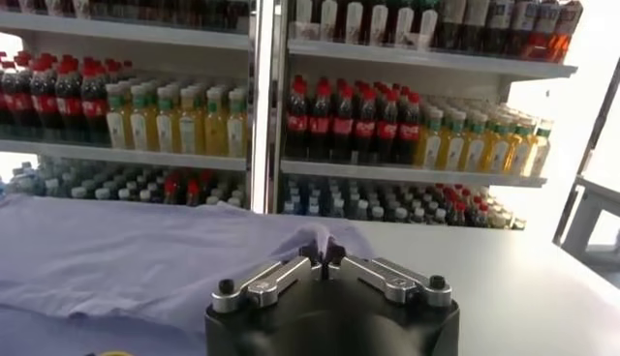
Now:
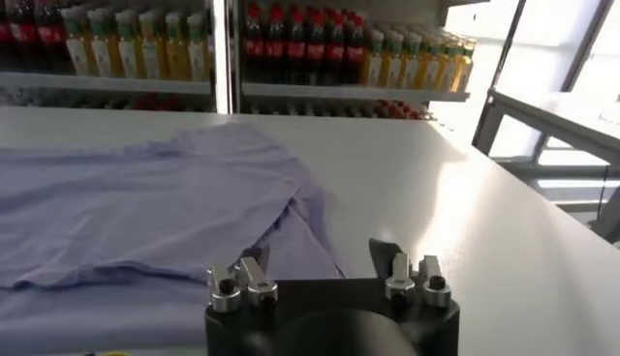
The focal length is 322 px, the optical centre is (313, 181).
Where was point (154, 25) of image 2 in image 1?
[195, 100]
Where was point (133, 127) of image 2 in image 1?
[133, 234]
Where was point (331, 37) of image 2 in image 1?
[383, 113]
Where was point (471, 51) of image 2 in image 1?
[547, 131]
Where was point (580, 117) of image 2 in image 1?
out of view
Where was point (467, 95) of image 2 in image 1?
[543, 180]
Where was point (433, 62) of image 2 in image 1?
[501, 142]
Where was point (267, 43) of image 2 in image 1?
[312, 118]
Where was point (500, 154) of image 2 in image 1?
hidden
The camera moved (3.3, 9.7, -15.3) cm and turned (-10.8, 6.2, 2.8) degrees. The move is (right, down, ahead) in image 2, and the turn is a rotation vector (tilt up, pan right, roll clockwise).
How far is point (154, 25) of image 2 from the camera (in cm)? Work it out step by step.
Match in image 1: (195, 100)
Lens distortion: small
Corrected for the turn = (195, 100) rotated by (10.8, -6.2, -2.8) degrees = (138, 33)
Disparity in x = 138 - 154 = -16 px
Pixels from centre = 138 - 313 = -175 px
Depth = (focal length * move right - pixels from centre * move ahead) / disparity = (322 * 3.3 - (-175) * (-15.3)) / (-16) = (1062.6 - 2677.5) / (-16) = -1614.9 / (-16) = 100.9 cm
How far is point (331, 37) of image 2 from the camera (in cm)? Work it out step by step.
Match in image 1: (383, 113)
Lens distortion: small
Corrected for the turn = (383, 113) rotated by (10.8, -6.2, -2.8) degrees = (345, 45)
Disparity in x = 345 - 331 = 14 px
Pixels from centre = 345 - 313 = 32 px
Depth = (focal length * move right - pixels from centre * move ahead) / disparity = (322 * 3.3 - 32 * (-15.3)) / 14 = (1062.6 - (-489.6)) / 14 = 1552.2 / 14 = 110.9 cm
